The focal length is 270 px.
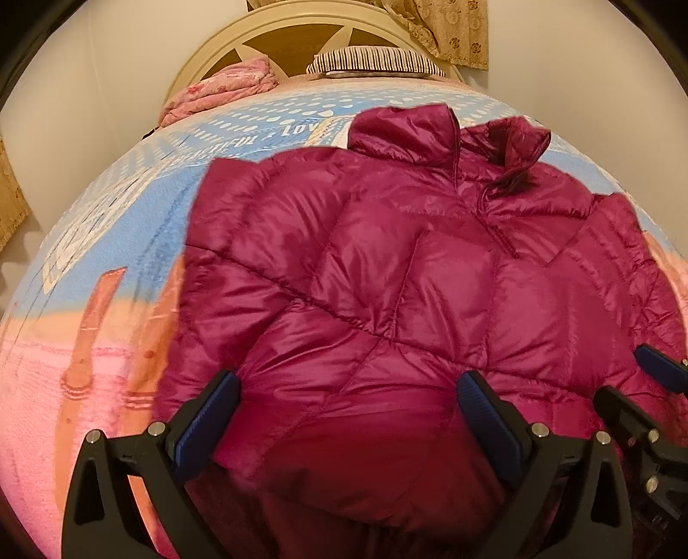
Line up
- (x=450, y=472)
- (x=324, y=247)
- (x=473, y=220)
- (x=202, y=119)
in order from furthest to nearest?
(x=202, y=119) → (x=473, y=220) → (x=324, y=247) → (x=450, y=472)

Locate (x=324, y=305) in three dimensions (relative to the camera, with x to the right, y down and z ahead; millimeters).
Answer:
(-10, 5, 121)

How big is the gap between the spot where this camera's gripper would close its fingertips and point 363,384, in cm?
2.7

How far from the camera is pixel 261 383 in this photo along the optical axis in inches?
4.19

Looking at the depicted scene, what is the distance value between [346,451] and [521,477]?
2.41 inches

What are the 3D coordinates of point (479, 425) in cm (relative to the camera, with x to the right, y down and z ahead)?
(4.8, 4.7, 7.8)

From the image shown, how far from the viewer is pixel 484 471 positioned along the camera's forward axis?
68mm

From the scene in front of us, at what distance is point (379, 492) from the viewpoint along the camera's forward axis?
72 mm

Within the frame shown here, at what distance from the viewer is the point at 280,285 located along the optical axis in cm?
12.0

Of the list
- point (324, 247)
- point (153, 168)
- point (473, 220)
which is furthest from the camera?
point (153, 168)

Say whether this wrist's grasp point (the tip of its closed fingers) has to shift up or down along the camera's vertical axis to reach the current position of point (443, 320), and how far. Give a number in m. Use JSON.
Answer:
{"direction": "up", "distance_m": 0.023}

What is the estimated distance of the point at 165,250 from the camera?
20.2 cm

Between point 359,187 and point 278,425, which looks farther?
point 359,187

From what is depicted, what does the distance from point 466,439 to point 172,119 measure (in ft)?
4.571

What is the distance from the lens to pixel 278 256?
4.87 inches

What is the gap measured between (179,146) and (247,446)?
2.131ft

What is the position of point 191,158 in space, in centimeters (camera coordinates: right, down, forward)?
(-26.9, -24.0, 36.1)

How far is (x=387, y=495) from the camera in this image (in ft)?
0.231

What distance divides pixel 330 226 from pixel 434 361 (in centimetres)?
8.6

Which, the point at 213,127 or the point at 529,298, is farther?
the point at 213,127

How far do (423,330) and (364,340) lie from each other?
2.7 cm

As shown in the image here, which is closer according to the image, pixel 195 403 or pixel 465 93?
pixel 195 403

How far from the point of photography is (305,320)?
4.60 inches

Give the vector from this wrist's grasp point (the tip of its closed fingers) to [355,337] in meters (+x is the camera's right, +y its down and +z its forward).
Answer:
(0.005, -0.016, -0.015)

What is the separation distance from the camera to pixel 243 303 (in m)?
0.114

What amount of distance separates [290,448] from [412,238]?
0.117 meters

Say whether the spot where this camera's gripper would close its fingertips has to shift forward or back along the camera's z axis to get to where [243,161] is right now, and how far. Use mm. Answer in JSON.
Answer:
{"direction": "forward", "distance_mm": 27}
